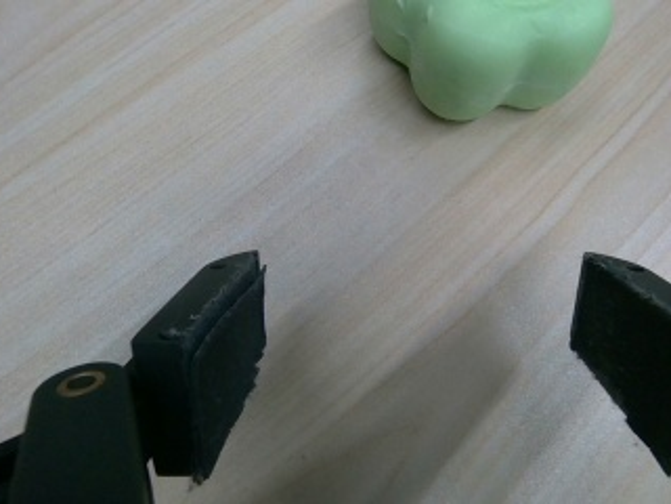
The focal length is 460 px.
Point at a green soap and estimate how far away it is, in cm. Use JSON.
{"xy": [491, 53], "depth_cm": 10.8}
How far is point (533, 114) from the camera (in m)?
0.14
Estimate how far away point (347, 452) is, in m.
0.11
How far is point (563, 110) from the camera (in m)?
0.14
